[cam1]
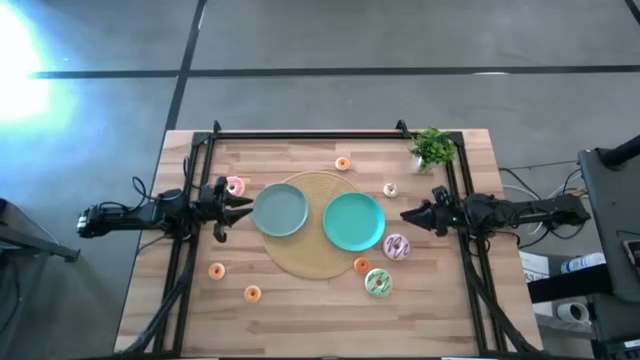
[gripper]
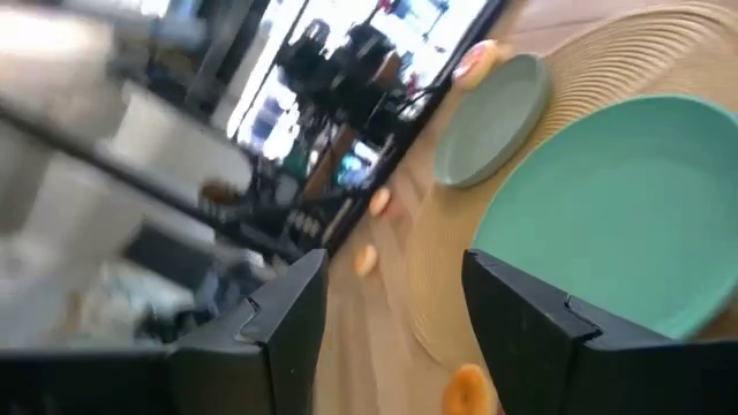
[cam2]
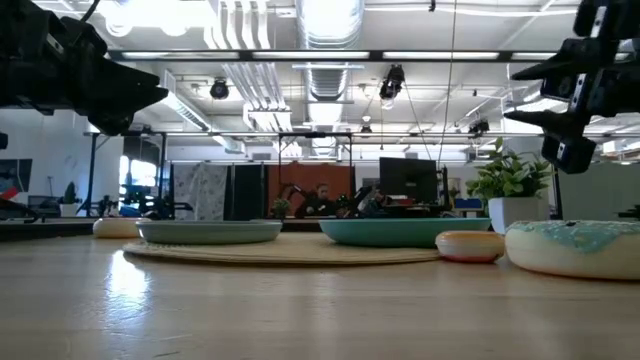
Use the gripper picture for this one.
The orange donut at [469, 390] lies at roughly ten inches from the camera.
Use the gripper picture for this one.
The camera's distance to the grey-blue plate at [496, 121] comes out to eighteen inches.
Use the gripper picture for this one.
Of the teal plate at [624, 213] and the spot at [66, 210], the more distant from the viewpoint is the spot at [66, 210].
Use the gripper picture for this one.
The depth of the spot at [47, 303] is one hundred two inches.
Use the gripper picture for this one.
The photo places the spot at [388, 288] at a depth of twenty inches.
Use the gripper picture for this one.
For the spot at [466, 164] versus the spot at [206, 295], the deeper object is the spot at [206, 295].
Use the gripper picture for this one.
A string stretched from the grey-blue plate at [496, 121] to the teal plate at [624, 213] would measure ten inches.
